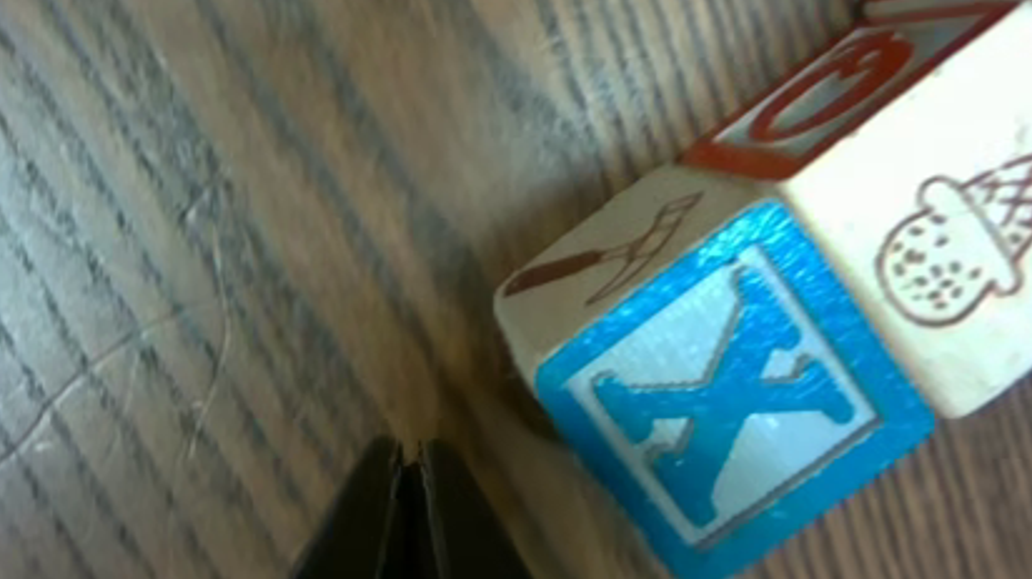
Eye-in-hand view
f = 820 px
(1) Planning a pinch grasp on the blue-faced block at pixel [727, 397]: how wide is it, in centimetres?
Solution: about 2.9 centimetres
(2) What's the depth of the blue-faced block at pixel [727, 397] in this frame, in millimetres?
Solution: about 78 millimetres
